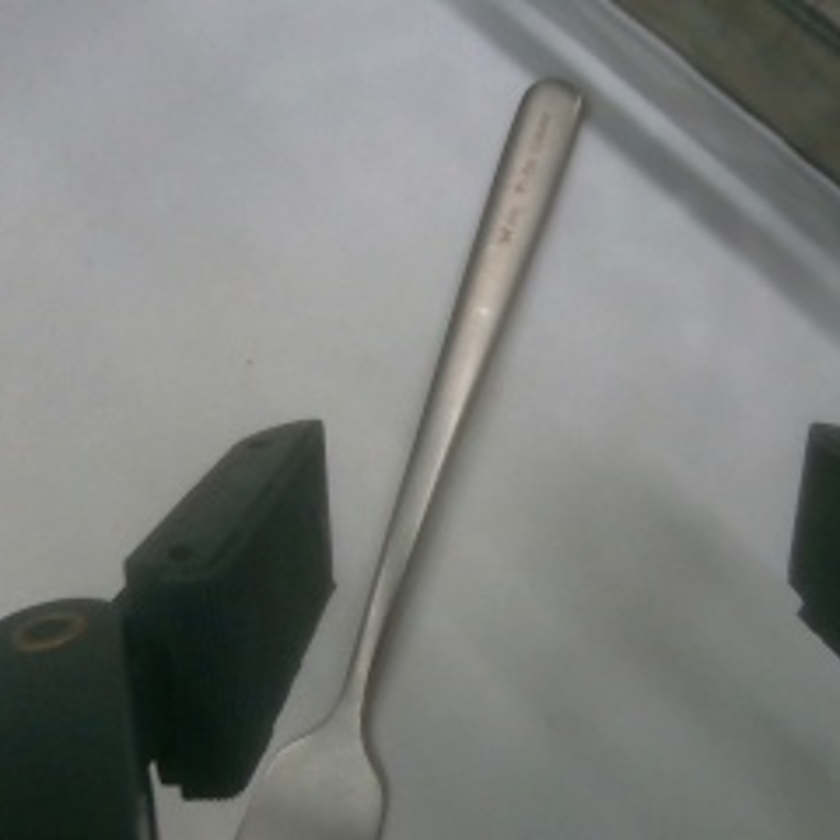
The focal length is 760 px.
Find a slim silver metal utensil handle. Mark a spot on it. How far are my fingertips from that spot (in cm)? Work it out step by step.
Where the fingertips would meet: at (552, 465), depth ≈ 11.2 cm
Slim silver metal utensil handle: at (540, 134), depth ≈ 15.3 cm
Ahead = object depth - fingertip depth = 15.3 - 11.2 = 4.1 cm
Right of the fingertips ≈ 0.1 cm
Down from the fingertips ≈ -6.4 cm
Distance = √(ahead² + right² + down²) = √(4.1² + 0.1² + (-6.4)²) = 7.6 cm
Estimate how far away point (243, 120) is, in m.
0.164
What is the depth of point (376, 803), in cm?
13.3
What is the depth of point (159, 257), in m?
0.159
